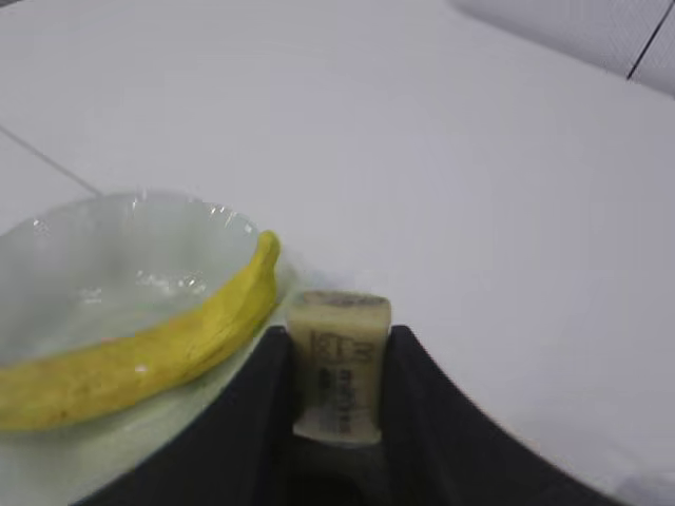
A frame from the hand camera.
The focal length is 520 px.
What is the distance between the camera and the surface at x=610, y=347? 40.7 centimetres
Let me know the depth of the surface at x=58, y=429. 31.6 centimetres
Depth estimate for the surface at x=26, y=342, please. 34.6 centimetres
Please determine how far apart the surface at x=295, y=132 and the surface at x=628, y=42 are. 48.0 centimetres
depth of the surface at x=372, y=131 56.5 centimetres
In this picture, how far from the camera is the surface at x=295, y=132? 54.9 centimetres
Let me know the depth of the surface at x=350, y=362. 10.7 centimetres
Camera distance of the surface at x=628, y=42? 69.7 centimetres
